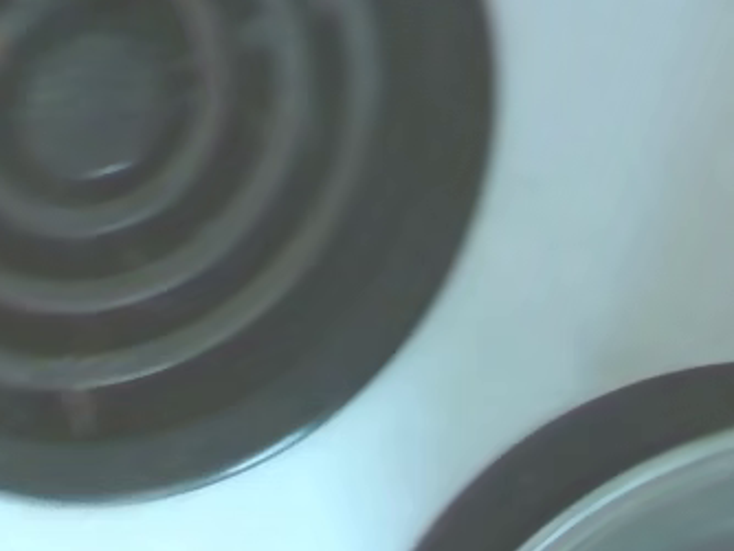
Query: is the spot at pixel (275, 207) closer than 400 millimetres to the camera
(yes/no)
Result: yes
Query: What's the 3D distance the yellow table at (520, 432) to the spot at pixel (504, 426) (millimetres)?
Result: I'd need a view that shows the yellow table, and this one doesn't.
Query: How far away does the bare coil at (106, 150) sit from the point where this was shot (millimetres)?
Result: 321 millimetres from the camera.
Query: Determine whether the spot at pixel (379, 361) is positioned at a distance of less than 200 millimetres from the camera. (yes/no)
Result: no
